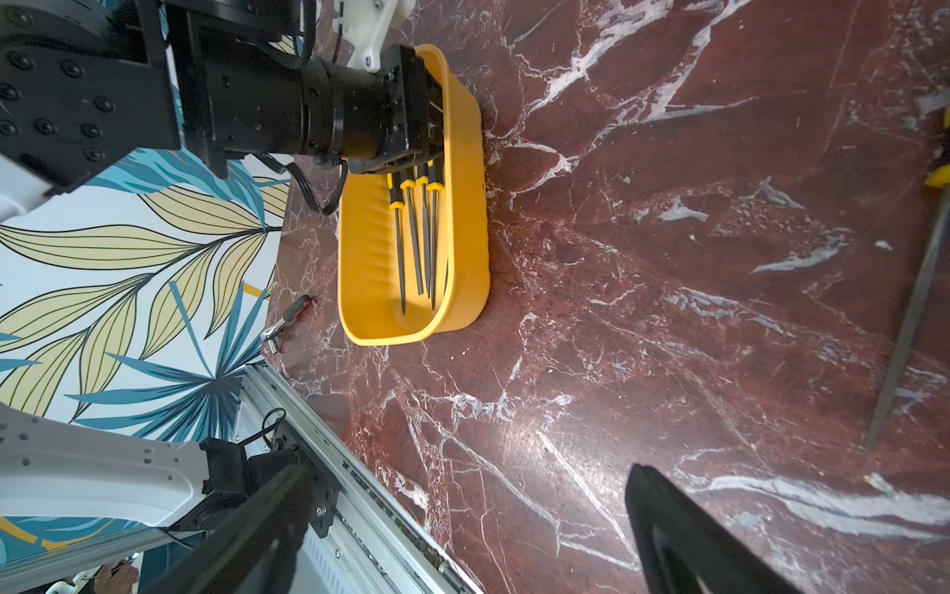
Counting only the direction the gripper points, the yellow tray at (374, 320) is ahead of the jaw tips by 0.246m.
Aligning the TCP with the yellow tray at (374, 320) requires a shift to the left.
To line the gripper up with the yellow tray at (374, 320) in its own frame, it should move 0.102m to the left and 0.097m down.
